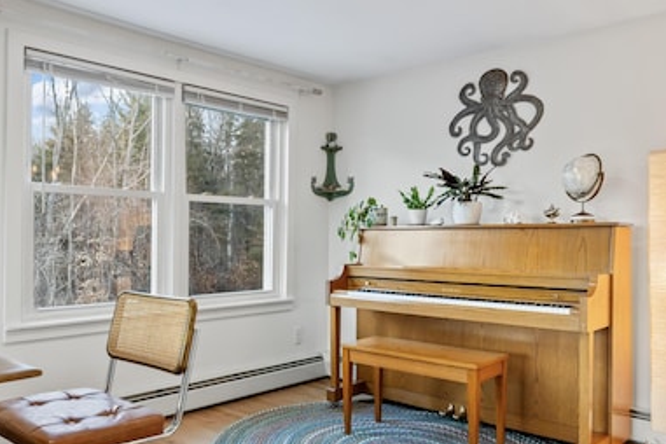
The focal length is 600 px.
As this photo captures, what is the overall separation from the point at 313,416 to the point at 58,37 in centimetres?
244

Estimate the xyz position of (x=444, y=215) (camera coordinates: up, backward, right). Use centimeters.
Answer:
(3, -390, 69)

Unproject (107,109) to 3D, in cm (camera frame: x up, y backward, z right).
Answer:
(61, -319, -123)

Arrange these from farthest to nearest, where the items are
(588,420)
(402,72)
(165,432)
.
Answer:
(402,72) > (588,420) > (165,432)

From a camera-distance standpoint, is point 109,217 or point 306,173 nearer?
point 109,217

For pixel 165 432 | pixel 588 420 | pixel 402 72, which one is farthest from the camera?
pixel 402 72

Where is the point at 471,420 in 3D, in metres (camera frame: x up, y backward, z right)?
(-0.87, -2.71, 0.60)

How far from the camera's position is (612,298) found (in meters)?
3.00

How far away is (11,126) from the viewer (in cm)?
269

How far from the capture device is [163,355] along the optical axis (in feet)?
7.02

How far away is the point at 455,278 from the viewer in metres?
3.37

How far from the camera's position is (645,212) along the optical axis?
323cm

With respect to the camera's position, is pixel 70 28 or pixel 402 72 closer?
pixel 70 28

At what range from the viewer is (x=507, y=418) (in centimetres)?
330

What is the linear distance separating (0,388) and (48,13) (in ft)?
5.97

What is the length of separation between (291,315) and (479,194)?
4.92ft

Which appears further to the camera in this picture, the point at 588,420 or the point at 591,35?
the point at 591,35

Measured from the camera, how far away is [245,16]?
121 inches

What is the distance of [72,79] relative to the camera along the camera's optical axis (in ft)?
9.77

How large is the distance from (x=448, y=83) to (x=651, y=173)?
133 cm

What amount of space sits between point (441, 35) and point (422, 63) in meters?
0.52

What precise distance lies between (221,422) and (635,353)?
7.22 ft

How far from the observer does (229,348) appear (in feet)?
12.3
